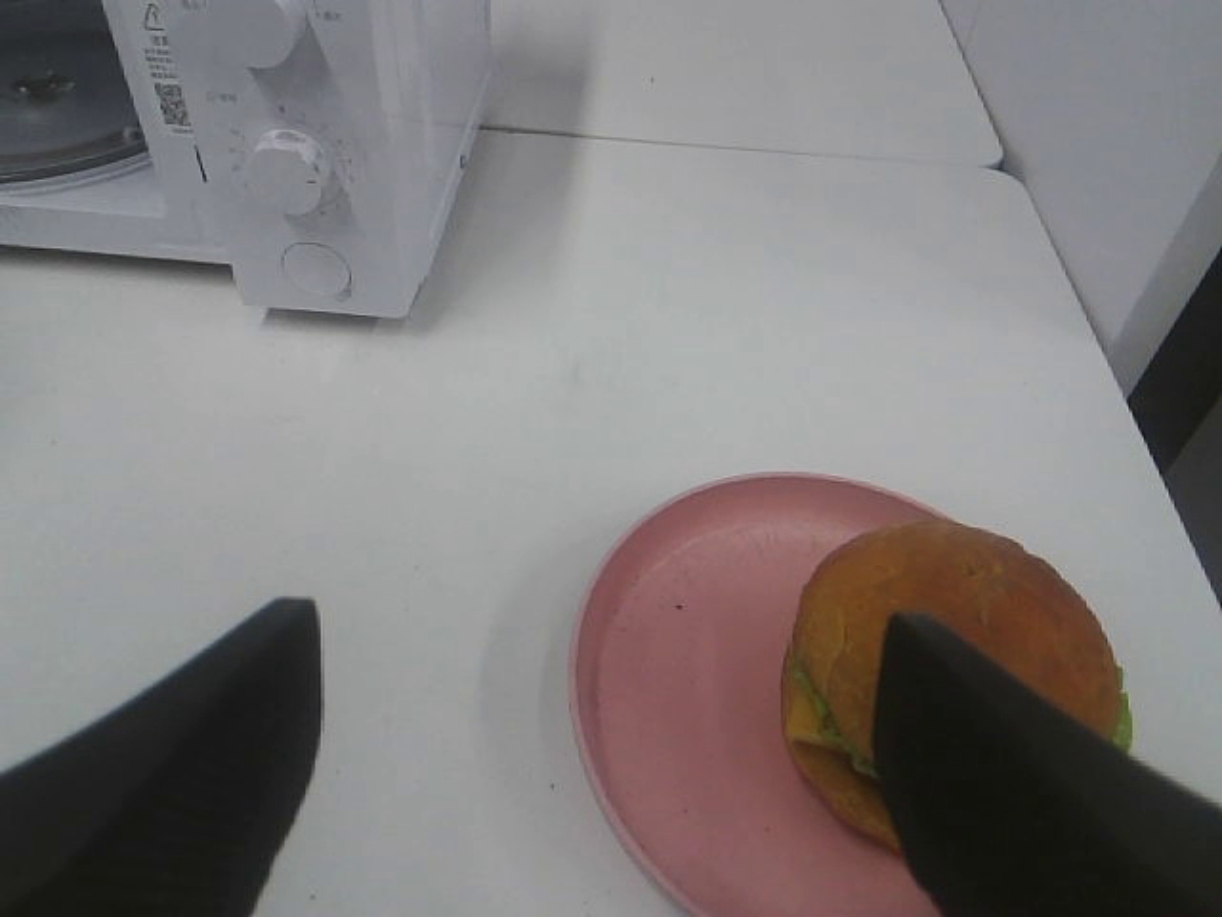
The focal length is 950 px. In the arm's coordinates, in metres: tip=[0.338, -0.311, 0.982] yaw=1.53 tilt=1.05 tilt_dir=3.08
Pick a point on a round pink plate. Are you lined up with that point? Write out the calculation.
Round pink plate: pixel (688, 669)
Going straight down, the gripper lands: below the image
Error right in the image ~ 0.049 m
Error up in the image ~ 0.116 m
Image right, in the arm's axes = (cos(yaw), sin(yaw)) = (cos(1.53), sin(1.53)) = (0.041, 0.999)
Image up, in the arm's axes = (-sin(yaw), cos(yaw)) = (-0.999, 0.041)
Move = error right * image right + error up * image up = 0.049 * (0.041, 0.999) + 0.116 * (-0.999, 0.041) = (-0.114, 0.054) m
Goal = tip + move = (0.338, -0.311) + (-0.114, 0.054) = (0.224, -0.257) m
Distance to move = sqrt((-0.114)**2 + 0.054**2) = 0.126 m
Lined up (within 0.02 m)? 0.126 >= 0.02, so no
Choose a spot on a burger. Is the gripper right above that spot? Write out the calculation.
Burger: pixel (969, 579)
Going straight down, the gripper lands: below the image
Error right in the image ~ 0.119 m
Error up in the image ~ 0.096 m
Image right, in the arm's axes = (cos(yaw), sin(yaw)) = (cos(1.53), sin(1.53)) = (0.041, 0.999)
Image up, in the arm's axes = (-sin(yaw), cos(yaw)) = (-0.999, 0.041)
Move = error right * image right + error up * image up = 0.119 * (0.041, 0.999) + 0.096 * (-0.999, 0.041) = (-0.091, 0.123) m
Goal = tip + move = (0.338, -0.311) + (-0.091, 0.123) = (0.247, -0.188) m
Distance to move = sqrt((-0.091)**2 + 0.123**2) = 0.153 m
Lined up (within 0.02 m)? 0.153 >= 0.02, so no
